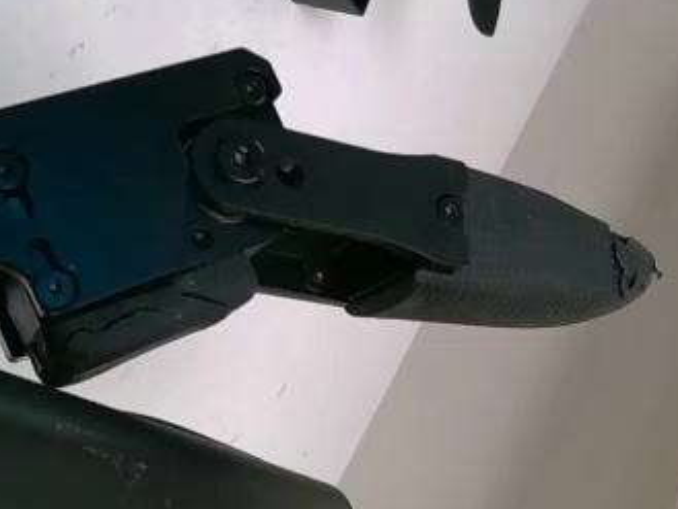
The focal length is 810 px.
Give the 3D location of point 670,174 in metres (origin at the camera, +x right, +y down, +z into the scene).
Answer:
(0.362, -0.087, 0.909)

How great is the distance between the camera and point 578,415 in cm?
80.1

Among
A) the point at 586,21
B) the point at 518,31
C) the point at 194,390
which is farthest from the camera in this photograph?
the point at 586,21

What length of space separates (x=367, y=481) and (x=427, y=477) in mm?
59

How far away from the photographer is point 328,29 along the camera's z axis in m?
0.435

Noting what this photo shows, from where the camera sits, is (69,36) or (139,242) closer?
(139,242)

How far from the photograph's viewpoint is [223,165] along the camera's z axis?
8.9 centimetres

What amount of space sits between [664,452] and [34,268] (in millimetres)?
794

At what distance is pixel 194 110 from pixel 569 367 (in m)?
0.780

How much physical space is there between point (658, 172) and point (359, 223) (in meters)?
0.895

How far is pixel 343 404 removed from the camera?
68.5 centimetres

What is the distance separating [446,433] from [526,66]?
0.357m

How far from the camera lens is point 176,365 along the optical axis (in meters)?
0.433

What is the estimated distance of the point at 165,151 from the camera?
8.8cm

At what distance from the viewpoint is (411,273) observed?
102mm

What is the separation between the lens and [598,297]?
0.115 meters

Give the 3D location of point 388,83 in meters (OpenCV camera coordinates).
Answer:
(0.031, -0.108, 0.521)

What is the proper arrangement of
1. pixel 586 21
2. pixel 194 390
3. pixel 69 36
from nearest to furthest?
pixel 69 36 < pixel 194 390 < pixel 586 21

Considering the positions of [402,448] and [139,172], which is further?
[402,448]

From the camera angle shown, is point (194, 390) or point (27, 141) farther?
point (194, 390)

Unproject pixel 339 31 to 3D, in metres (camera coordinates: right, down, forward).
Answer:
(-0.001, -0.121, 0.446)

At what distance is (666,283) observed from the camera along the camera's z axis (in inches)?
33.47
